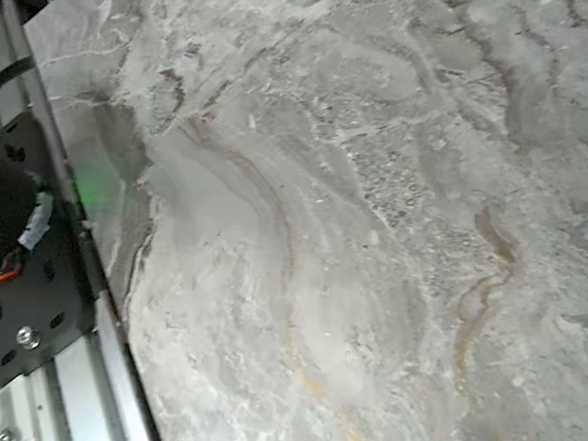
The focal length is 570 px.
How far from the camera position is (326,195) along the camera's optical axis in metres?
0.29

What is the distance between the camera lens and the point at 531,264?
235 millimetres

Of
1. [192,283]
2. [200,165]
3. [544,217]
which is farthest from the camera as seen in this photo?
[200,165]

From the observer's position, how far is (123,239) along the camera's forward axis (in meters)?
0.33

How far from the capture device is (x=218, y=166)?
32.7cm

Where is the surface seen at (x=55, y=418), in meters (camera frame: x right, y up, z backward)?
(-0.126, -0.097, -0.279)

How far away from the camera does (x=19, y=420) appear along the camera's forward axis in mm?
281

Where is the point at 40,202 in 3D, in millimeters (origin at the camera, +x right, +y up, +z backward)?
(-159, 10, -338)

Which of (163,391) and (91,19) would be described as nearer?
(163,391)

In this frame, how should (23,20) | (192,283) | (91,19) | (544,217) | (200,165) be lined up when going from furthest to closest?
1. (23,20)
2. (91,19)
3. (200,165)
4. (192,283)
5. (544,217)

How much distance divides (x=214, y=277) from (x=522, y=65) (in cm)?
17.6

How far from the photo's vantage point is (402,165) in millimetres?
281

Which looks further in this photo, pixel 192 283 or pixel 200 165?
pixel 200 165

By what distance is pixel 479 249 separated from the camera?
24.5 cm

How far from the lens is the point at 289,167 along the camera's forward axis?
306 mm

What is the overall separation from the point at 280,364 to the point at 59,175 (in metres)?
0.22

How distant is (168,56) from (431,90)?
194mm

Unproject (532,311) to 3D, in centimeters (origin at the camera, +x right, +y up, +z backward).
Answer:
(8.9, -3.3, -22.5)

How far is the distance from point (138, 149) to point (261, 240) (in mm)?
123

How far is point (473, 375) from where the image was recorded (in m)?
0.22

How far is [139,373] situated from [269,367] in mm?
72

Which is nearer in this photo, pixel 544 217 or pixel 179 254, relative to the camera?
pixel 544 217

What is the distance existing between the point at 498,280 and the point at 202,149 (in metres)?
0.18
